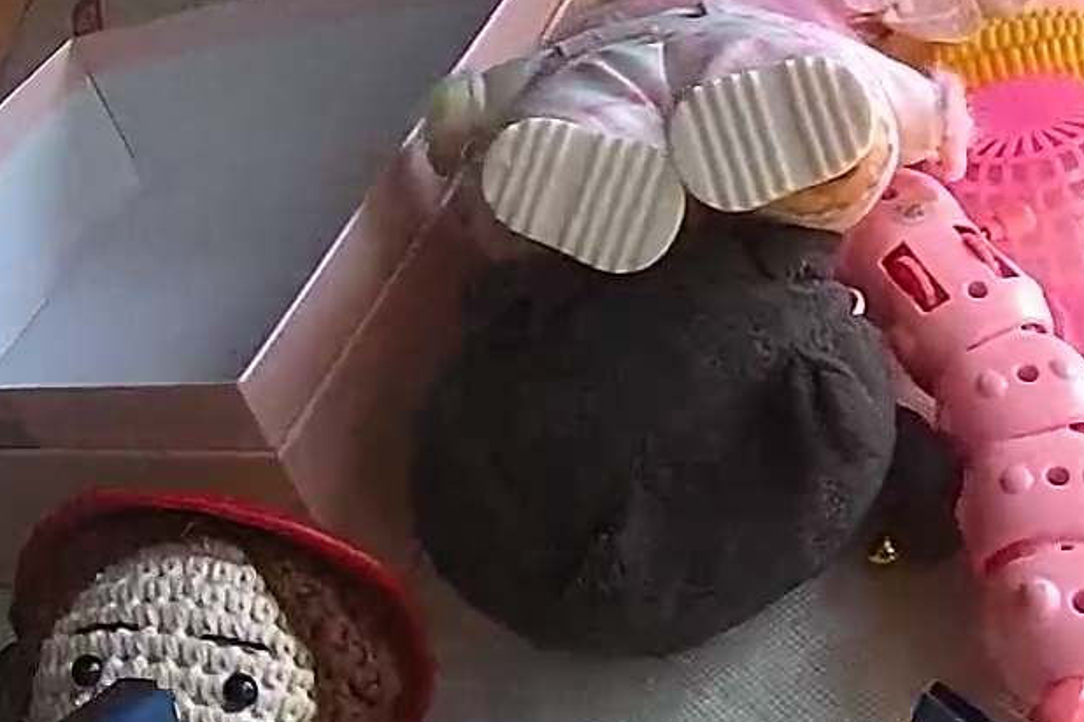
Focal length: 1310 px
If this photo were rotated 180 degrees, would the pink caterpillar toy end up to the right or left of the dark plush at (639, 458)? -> left
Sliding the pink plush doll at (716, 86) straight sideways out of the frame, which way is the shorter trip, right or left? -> right
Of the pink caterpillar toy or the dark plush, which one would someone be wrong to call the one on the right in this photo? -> the dark plush
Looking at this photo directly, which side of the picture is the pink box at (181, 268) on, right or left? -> left
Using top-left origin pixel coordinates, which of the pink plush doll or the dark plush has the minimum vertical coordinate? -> the pink plush doll
